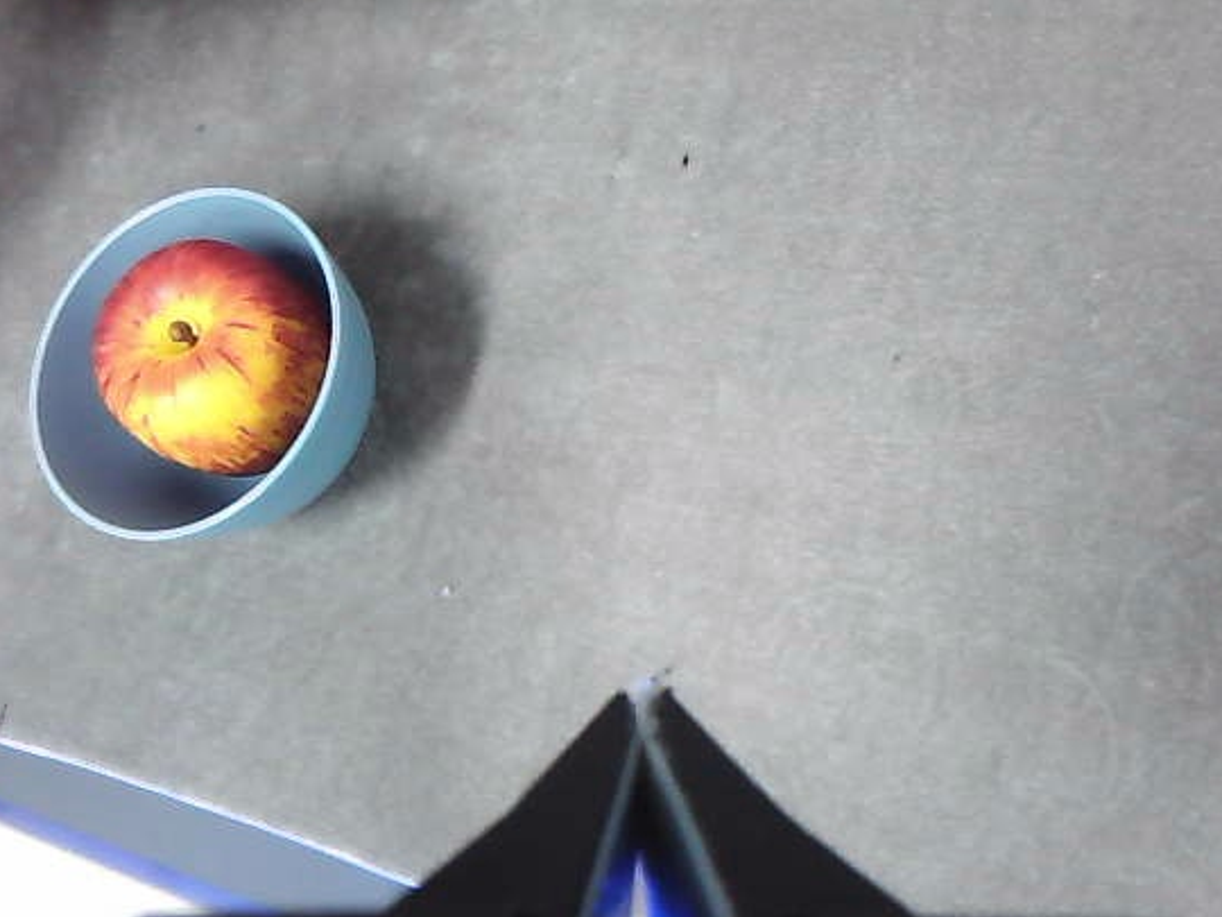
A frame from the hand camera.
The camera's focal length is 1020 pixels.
Input: need width of the bowl
Output: Just about 11.9 centimeters.
Input: Using depth, how far is the apple @ 209,347 from the bowl @ 114,483?
Output: Roughly 6.6 centimeters in a straight line.
